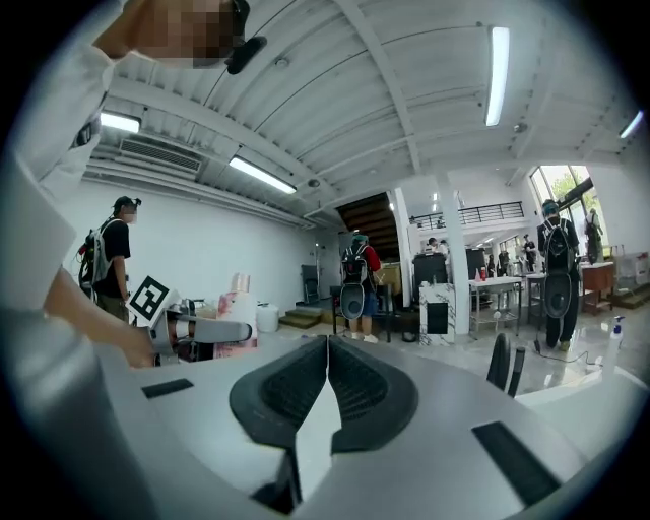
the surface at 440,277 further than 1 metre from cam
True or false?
true
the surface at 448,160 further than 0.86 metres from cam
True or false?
true
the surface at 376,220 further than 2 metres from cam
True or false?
true
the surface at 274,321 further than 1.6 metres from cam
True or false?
true
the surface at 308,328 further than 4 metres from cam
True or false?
false
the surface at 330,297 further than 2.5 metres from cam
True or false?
true
